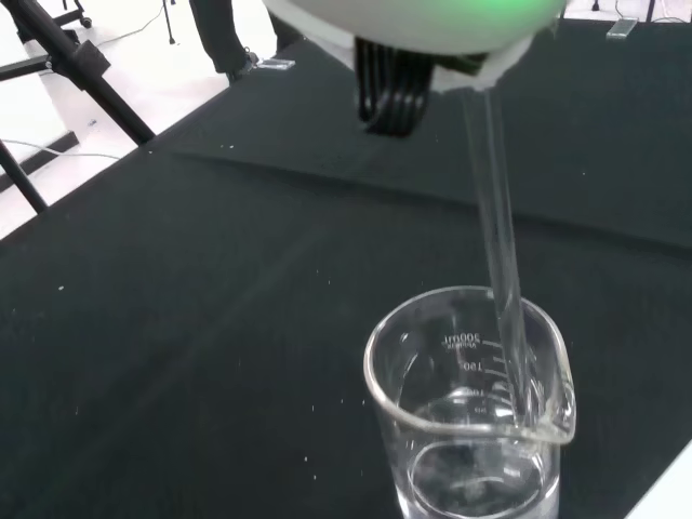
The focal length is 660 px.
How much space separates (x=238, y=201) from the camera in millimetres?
513

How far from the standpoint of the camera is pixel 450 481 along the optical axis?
0.227 m

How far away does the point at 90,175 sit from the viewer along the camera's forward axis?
2245 millimetres

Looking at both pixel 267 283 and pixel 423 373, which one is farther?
pixel 267 283

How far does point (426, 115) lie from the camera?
57.1 cm

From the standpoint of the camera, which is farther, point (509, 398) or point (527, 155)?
point (527, 155)

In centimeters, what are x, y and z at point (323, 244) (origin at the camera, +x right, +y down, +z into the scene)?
(-1.7, -1.1, 44.9)

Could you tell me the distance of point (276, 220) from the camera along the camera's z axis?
485 millimetres

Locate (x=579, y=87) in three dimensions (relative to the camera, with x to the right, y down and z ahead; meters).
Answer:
(0.193, -0.146, 0.558)

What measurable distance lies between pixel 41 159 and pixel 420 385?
2454mm

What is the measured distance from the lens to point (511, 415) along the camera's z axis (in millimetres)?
270

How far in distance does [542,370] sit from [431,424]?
0.176 feet

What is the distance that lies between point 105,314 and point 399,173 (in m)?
0.233

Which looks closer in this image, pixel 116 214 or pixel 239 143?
pixel 116 214

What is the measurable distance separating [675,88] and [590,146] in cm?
10.7

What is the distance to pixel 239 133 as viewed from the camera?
607mm

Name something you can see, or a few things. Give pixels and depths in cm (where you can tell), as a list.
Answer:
- glass rod (500,260)
- black cloth (195,324): 40.9 cm
- clear beaker (470,416)

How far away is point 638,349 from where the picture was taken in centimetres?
33.4
